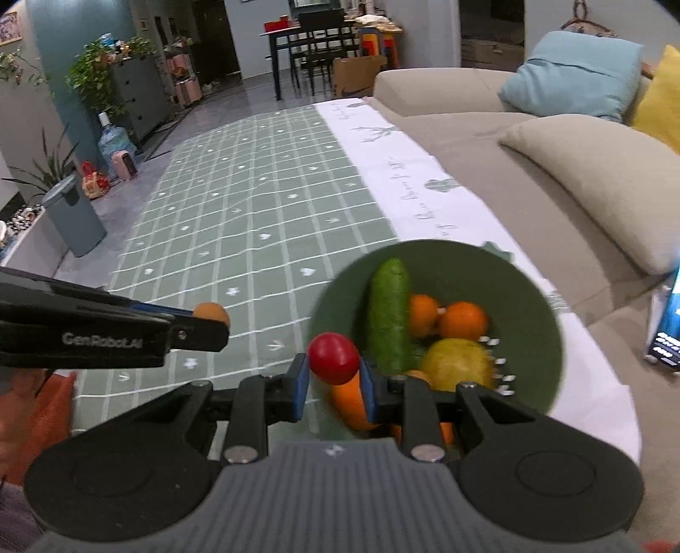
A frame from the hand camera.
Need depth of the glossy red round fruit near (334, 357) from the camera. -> about 139 mm
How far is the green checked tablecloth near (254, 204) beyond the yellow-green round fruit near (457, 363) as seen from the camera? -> about 307 mm
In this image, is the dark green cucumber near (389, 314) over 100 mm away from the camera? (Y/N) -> Y
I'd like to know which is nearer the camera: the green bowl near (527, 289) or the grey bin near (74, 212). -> the green bowl
